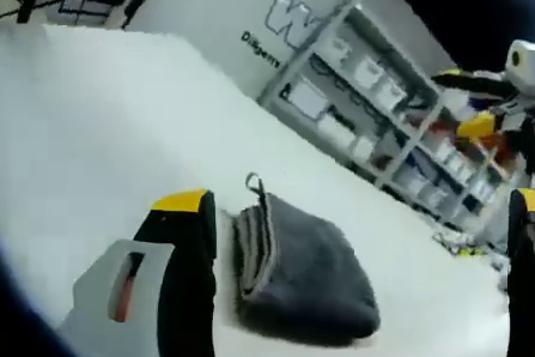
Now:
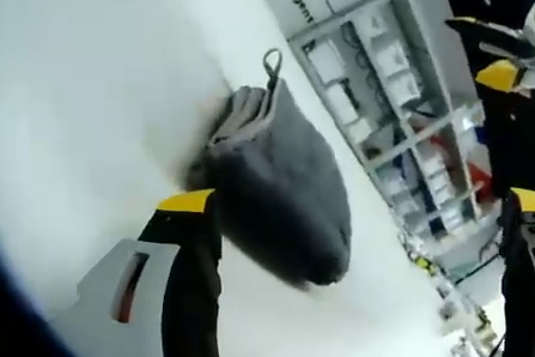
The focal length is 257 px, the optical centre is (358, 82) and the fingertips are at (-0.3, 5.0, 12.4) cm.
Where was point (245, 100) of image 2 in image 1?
[249, 234]
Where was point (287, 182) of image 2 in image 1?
[309, 291]
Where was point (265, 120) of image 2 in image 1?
[271, 254]
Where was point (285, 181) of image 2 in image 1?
[306, 291]
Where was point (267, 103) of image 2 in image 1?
[266, 233]
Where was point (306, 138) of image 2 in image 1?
[310, 235]
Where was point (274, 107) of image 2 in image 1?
[273, 233]
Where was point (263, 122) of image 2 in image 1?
[271, 257]
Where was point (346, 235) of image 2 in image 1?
[371, 297]
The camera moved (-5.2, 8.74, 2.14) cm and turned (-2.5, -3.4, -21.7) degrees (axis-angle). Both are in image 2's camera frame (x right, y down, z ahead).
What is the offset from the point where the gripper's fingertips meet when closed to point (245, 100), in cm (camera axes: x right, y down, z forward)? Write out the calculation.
Same point in image 1: (249, 234)
Lens distortion: too large to triangulate
Depth by eye: about 23.0 cm
Right of the camera: about -10.9 cm
Down from the camera: about 1.7 cm
Offset = (right, down, depth) - fingertips = (-10.9, 1.7, 23.0) - (-0.3, 5.0, 12.4) = (-10.6, -3.3, 10.6) cm
Is that point where the fingertips would close? no
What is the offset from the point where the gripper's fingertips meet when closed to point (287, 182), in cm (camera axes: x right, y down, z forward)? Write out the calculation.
Same point in image 1: (309, 291)
Lens distortion: too large to triangulate
Depth by eye: about 17.3 cm
Right of the camera: about -5.2 cm
Down from the camera: about 7.4 cm
Offset = (right, down, depth) - fingertips = (-5.2, 7.4, 17.3) - (-0.3, 5.0, 12.4) = (-4.9, 2.4, 4.9) cm
Is that point where the fingertips would close? no
